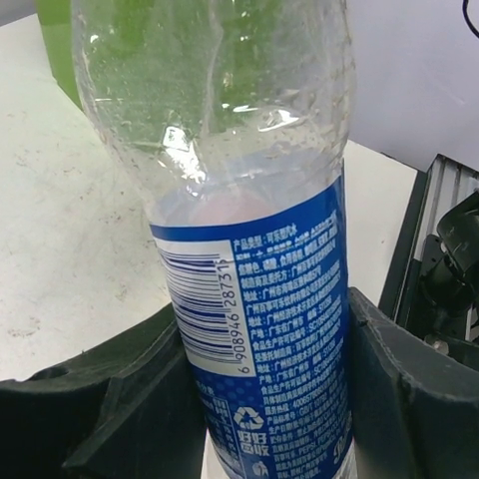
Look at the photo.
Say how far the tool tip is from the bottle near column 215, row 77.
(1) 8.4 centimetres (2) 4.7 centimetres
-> (1)
